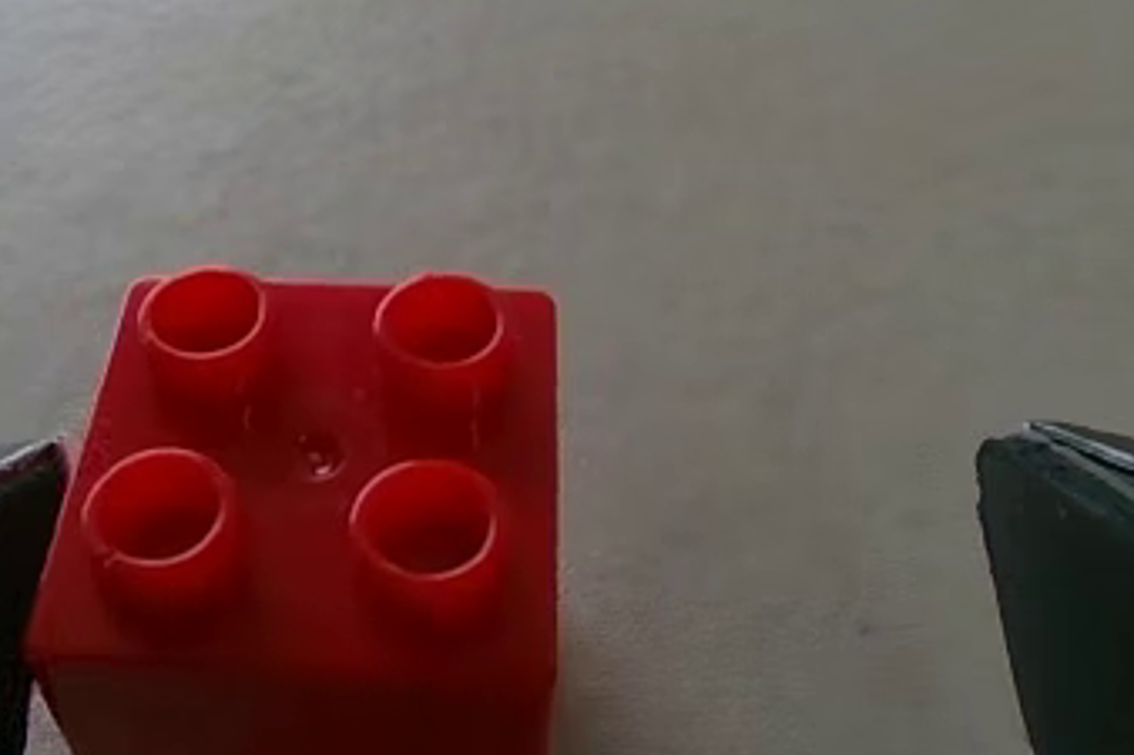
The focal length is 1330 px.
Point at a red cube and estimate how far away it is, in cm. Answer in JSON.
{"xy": [313, 588], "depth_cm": 8.4}
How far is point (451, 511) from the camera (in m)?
0.09
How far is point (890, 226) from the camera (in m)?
0.15
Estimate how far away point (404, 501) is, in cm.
8.4
